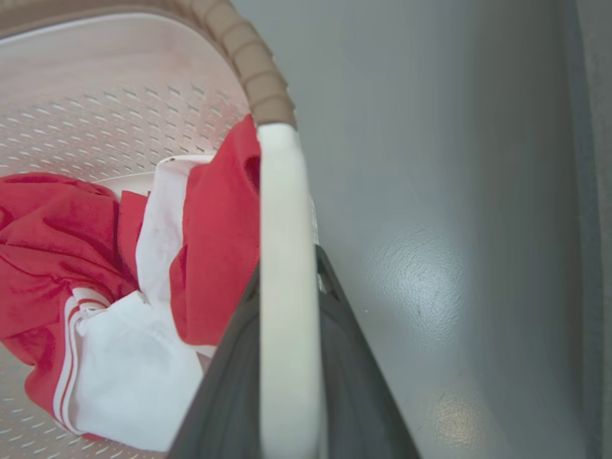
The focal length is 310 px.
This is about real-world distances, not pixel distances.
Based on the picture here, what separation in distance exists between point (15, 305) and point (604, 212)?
1.046ft

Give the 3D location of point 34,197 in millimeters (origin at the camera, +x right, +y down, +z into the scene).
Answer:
(-166, -20, 175)

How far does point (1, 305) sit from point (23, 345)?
0.089 feet

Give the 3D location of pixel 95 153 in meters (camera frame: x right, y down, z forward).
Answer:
(-0.138, -0.050, 0.193)

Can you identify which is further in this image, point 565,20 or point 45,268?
point 565,20

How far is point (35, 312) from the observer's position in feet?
0.519

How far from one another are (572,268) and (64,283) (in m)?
0.310

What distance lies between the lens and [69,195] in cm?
17.5

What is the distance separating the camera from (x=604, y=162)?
16.9 cm

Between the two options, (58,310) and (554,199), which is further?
(554,199)

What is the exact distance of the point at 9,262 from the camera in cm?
15.2

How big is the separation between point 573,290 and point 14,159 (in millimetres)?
373

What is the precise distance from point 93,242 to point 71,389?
0.082 metres

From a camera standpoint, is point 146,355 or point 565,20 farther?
point 565,20

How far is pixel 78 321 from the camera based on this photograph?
0.155 meters

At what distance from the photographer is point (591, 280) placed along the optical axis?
0.595 feet

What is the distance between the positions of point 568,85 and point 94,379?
1.116 feet

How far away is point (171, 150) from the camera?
193 millimetres

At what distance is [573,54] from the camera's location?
20.1 centimetres

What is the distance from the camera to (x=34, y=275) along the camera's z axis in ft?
0.510

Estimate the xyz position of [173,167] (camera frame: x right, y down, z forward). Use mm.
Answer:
(-79, -37, 181)
